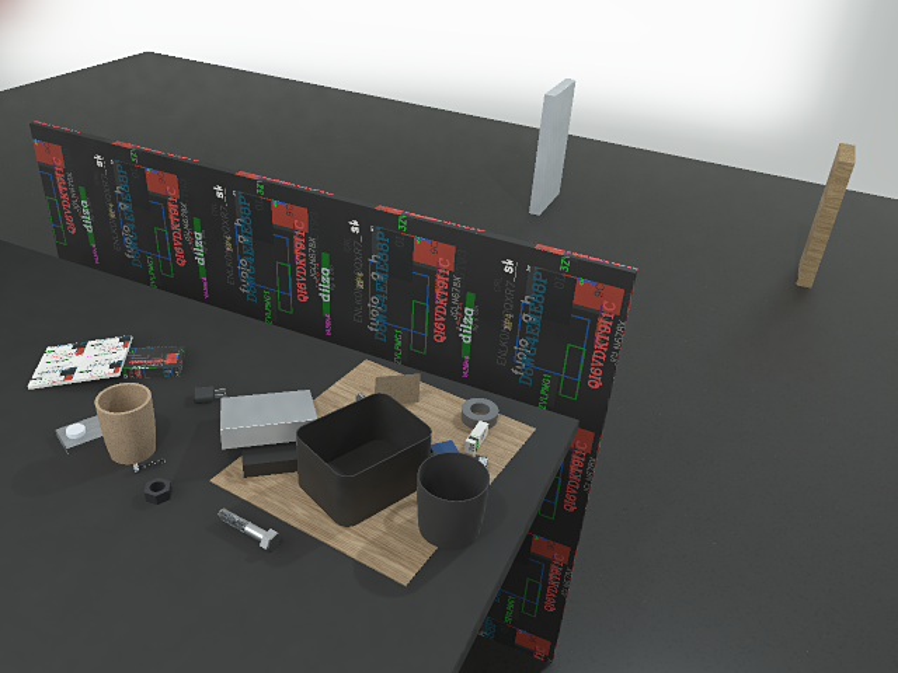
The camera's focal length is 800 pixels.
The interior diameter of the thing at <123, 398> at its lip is 66 mm.
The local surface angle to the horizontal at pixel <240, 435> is 73 degrees.
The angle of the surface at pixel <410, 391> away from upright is 0 degrees.
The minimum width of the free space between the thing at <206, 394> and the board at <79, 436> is 118 mm.
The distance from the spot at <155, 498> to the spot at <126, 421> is 115 mm.
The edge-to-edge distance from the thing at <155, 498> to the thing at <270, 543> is 86 mm.
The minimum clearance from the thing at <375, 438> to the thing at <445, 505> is 6 mm.
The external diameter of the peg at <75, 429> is 26 mm.
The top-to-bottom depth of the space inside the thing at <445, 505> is 88 mm.
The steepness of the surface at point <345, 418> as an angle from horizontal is 90 degrees.
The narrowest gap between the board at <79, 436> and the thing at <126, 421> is 8 mm.
